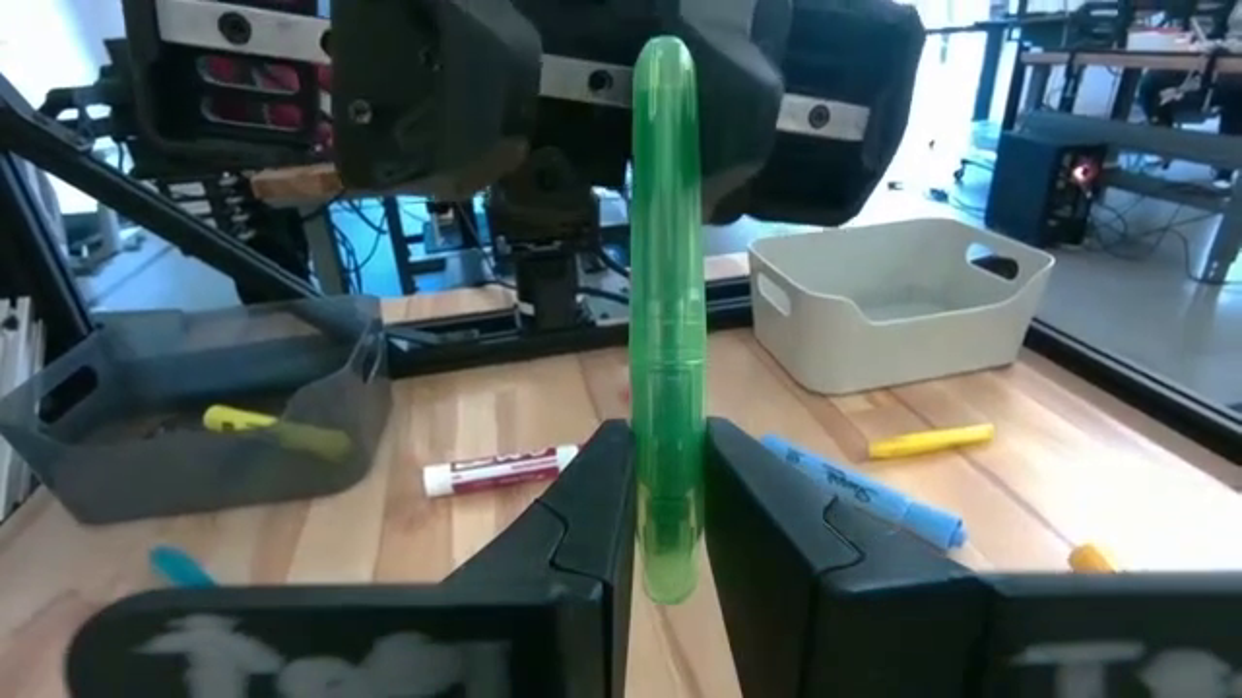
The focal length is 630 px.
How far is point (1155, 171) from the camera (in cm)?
302.1
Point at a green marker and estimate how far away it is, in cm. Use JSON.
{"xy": [664, 254], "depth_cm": 10.2}
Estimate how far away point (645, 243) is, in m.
0.103
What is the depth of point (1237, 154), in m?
2.465
